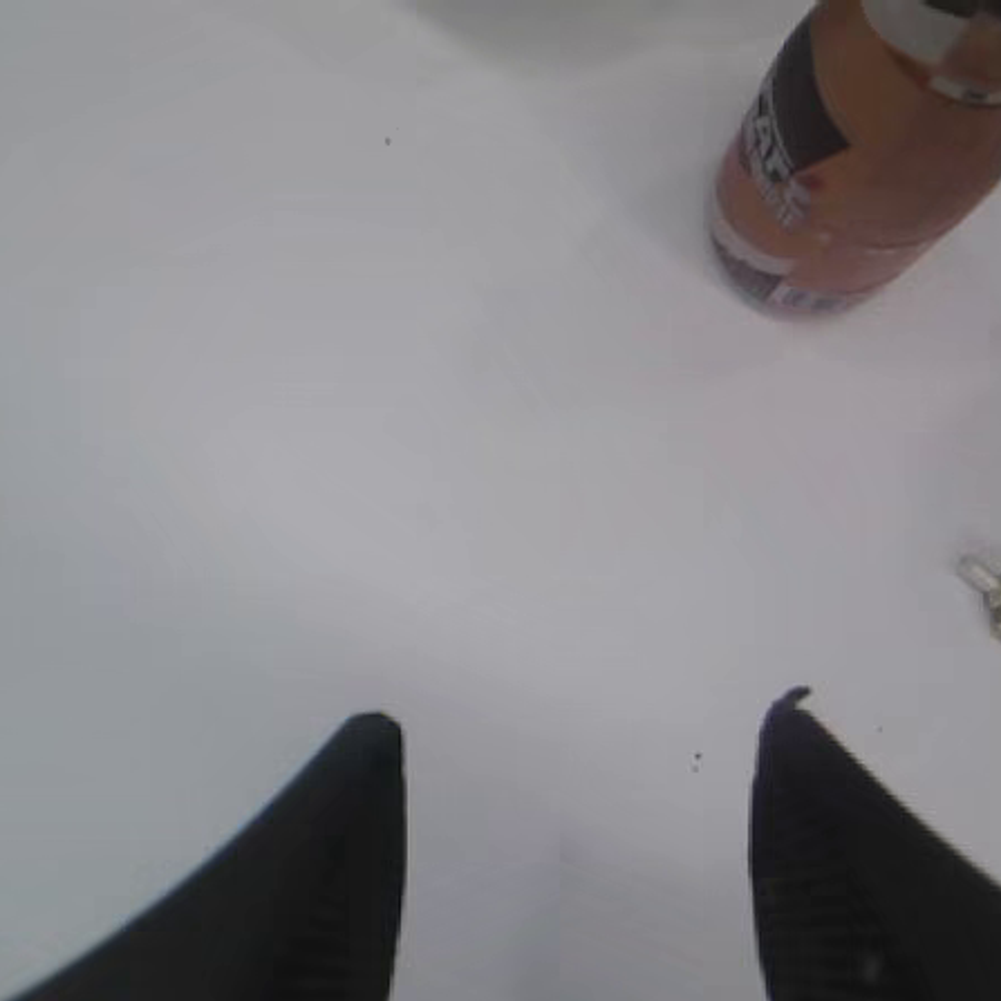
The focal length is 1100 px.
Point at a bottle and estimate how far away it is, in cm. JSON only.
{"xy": [896, 106], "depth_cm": 21.7}
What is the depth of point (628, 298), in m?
0.31
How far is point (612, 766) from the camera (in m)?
0.29
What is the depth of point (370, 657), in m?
0.29
